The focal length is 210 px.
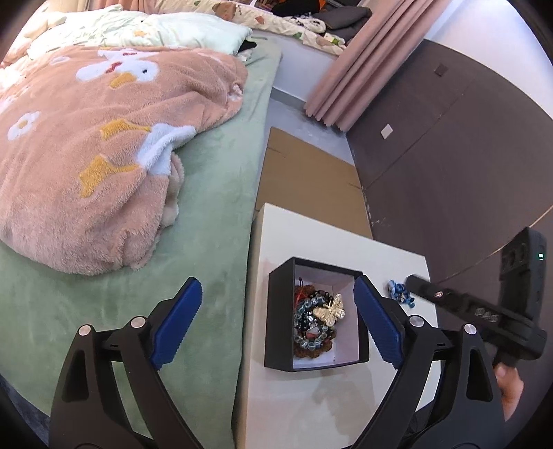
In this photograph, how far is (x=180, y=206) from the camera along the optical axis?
0.842 feet

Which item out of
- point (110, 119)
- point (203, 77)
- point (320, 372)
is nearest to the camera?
point (110, 119)

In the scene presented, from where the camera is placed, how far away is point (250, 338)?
0.212 metres

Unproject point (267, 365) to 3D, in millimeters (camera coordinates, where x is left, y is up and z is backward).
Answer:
(10, -155, -190)

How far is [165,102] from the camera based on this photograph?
0.788ft

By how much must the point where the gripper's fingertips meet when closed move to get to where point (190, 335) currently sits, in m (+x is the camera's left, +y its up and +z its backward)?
(0.089, -0.084, -0.055)

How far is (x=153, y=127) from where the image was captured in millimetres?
212

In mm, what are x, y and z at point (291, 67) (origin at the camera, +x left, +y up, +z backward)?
(-114, 1173, -1311)

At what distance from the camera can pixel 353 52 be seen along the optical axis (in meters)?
1.028

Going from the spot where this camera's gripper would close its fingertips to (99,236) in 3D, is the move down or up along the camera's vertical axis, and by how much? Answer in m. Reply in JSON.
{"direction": "up", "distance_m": 0.020}

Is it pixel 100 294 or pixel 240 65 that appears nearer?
pixel 100 294

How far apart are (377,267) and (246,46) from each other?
86.5cm

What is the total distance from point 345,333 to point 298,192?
874 millimetres

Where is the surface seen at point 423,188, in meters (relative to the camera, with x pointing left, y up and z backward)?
(-0.739, 0.169, -0.873)

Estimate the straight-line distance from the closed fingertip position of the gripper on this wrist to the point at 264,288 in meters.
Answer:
0.129

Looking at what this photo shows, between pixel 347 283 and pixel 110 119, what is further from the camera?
pixel 347 283

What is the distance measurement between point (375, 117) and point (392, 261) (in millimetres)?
1406

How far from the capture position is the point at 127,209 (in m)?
0.175

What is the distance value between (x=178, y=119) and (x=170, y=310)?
28.6cm

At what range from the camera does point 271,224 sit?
0.304 metres

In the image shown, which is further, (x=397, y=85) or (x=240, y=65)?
(x=397, y=85)

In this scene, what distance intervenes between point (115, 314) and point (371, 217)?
1287 millimetres

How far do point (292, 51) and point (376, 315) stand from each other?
1.710 m

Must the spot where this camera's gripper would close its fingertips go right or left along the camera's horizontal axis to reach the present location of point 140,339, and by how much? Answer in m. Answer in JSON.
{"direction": "left", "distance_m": 0.051}

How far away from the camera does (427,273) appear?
430mm

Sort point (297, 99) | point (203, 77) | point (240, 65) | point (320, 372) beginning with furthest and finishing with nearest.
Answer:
point (297, 99)
point (240, 65)
point (203, 77)
point (320, 372)

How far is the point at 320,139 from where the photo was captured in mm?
1479
